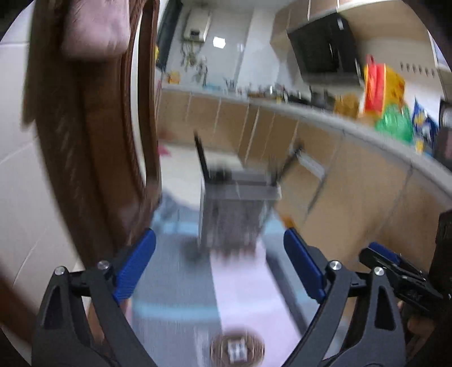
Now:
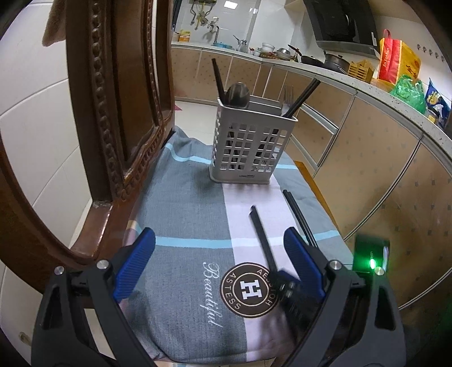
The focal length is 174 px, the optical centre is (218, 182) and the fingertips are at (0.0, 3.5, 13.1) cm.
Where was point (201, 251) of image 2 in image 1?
[191, 320]
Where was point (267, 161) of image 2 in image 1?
[252, 231]
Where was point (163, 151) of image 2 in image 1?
[152, 224]
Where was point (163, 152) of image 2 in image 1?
[151, 225]
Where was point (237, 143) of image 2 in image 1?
[221, 218]
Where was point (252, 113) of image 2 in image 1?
[236, 192]
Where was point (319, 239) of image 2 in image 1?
[303, 302]
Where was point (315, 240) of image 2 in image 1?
[299, 303]
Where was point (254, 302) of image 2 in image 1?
[240, 365]
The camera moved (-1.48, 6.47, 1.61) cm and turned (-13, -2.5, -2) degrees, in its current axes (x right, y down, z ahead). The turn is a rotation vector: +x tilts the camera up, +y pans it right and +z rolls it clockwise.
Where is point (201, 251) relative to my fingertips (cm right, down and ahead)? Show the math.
Same point in image 1: (191, 320)
Lens distortion: too large to triangulate
Depth by eye ≈ 23.1 cm
Right of the camera ≈ -2.4 cm
Down from the camera ≈ 9.8 cm
Offset = (right, down, depth) - fingertips = (-2.4, 9.8, 23.1) - (0.0, 3.5, 13.1) = (-2.4, 6.3, 10.0) cm
Between the fingers? no
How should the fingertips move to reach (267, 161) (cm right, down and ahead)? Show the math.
Same point in image 1: (252, 231)
Lens distortion: too large to triangulate
Depth by eye ≈ 33.4 cm
Right of the camera ≈ 9.6 cm
Down from the camera ≈ -4.2 cm
Offset = (right, down, depth) - fingertips = (9.6, -4.2, 33.4) - (0.0, 3.5, 13.1) = (9.6, -7.7, 20.3) cm
Between the fingers? no
